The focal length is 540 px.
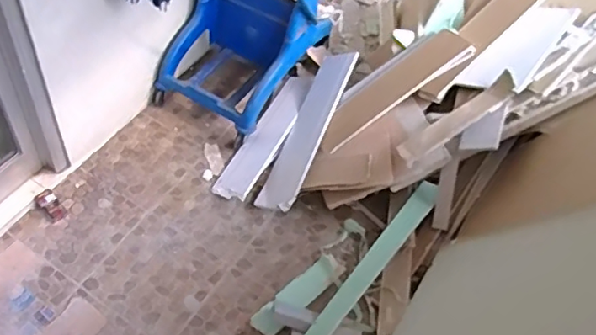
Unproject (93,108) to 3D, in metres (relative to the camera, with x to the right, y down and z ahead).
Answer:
(-0.697, -0.205, 1.771)

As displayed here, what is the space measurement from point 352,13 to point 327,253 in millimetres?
1325

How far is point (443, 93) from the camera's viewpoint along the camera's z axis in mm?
1877

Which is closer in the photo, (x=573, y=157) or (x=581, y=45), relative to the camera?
(x=573, y=157)

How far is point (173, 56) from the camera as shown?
201.9 cm

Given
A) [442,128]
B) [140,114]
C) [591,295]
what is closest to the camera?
[591,295]

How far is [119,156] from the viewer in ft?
6.226

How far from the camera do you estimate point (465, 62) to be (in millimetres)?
1860

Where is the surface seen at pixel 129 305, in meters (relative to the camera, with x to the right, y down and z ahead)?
(-0.503, 0.410, 1.544)

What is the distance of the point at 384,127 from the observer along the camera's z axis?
186.9 cm

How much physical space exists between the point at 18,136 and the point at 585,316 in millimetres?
1529

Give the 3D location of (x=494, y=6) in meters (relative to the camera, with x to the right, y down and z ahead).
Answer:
(0.636, -0.536, 1.989)

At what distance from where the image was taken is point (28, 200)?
1684 millimetres

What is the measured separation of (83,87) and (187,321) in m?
0.807

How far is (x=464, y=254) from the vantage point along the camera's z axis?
1581 millimetres

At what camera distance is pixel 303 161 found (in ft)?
6.086

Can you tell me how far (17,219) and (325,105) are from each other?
1.129m

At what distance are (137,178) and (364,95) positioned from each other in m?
0.830

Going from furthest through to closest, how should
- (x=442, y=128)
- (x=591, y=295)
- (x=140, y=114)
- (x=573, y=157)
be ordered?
(x=140, y=114) > (x=442, y=128) > (x=573, y=157) > (x=591, y=295)

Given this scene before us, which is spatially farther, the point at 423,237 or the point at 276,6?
the point at 276,6

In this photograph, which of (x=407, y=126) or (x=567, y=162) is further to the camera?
(x=407, y=126)

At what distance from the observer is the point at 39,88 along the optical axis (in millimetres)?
1510

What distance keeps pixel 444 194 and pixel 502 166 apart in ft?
0.693
